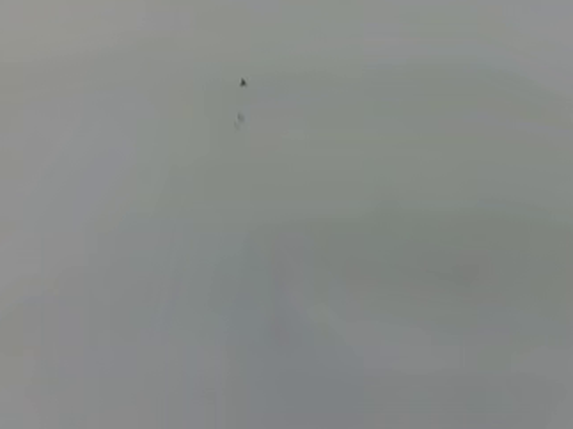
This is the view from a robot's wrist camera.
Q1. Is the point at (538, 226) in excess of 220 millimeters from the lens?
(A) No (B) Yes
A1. B

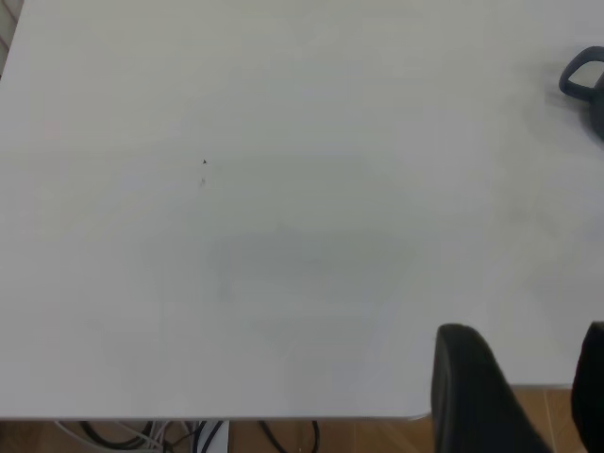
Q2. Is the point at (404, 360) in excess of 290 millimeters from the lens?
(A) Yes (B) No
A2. A

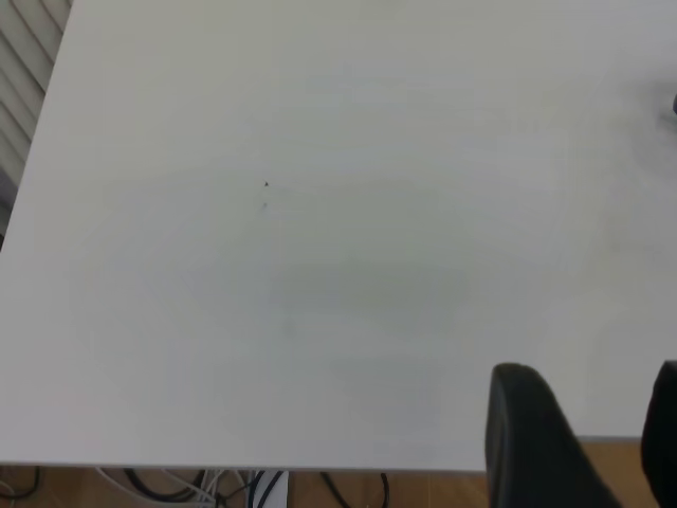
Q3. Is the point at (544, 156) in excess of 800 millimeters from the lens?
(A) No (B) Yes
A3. A

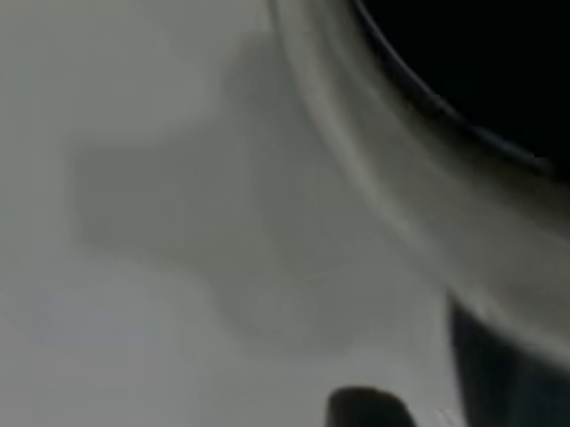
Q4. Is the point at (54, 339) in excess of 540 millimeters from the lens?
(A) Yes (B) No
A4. B

